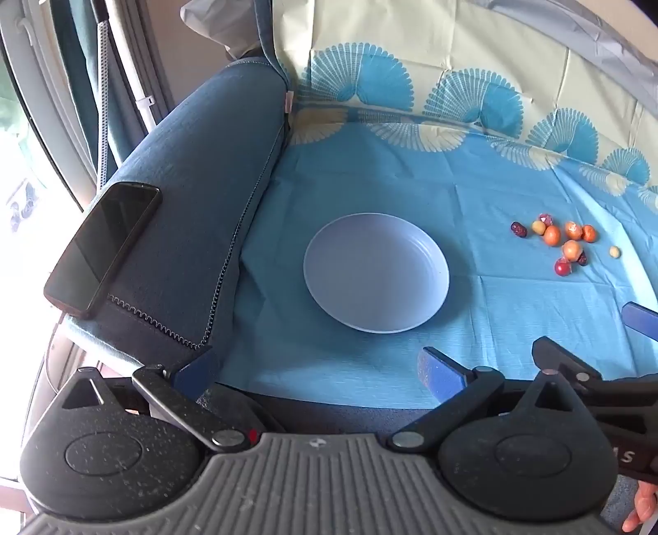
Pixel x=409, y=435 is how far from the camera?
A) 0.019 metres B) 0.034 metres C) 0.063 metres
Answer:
C)
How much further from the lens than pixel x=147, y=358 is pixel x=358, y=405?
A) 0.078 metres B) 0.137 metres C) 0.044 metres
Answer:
A)
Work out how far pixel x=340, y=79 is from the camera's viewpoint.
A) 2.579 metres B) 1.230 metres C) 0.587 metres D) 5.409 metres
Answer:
C)
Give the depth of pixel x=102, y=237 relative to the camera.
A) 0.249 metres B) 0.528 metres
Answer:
A)
